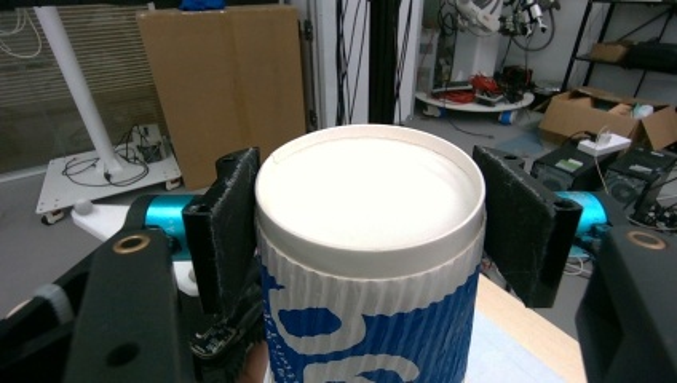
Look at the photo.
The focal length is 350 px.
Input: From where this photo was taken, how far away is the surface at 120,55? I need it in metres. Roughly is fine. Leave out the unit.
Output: 1.96
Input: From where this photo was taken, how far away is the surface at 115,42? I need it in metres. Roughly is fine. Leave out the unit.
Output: 1.92
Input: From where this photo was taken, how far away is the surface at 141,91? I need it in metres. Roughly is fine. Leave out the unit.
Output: 2.10
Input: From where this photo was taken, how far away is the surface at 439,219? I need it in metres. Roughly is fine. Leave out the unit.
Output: 0.08
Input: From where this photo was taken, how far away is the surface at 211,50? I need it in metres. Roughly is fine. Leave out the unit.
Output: 1.64
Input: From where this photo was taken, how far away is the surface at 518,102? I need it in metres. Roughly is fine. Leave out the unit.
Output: 2.73
